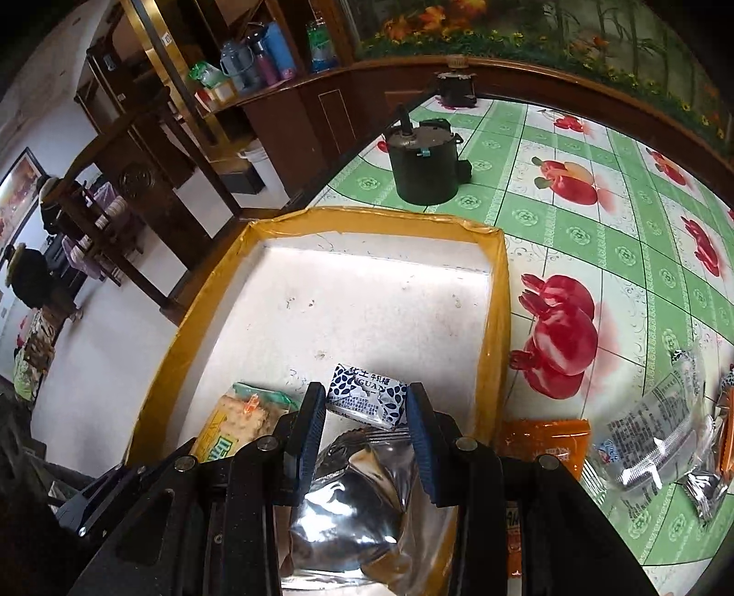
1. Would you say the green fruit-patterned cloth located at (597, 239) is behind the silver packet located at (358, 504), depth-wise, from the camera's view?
yep
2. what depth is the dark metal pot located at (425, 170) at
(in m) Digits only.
0.198
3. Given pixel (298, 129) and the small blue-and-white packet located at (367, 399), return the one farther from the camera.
pixel (298, 129)
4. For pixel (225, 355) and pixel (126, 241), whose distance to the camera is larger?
pixel (126, 241)
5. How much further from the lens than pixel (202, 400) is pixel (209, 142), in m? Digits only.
1.374
